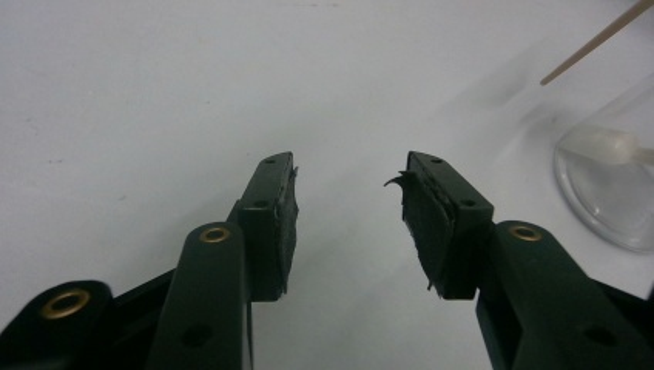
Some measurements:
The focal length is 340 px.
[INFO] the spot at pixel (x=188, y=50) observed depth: 175 mm
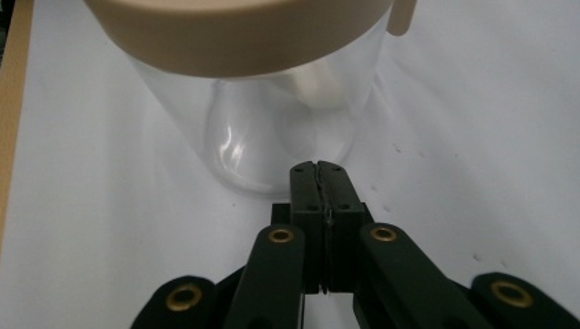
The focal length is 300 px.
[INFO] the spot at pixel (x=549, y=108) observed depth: 143 mm
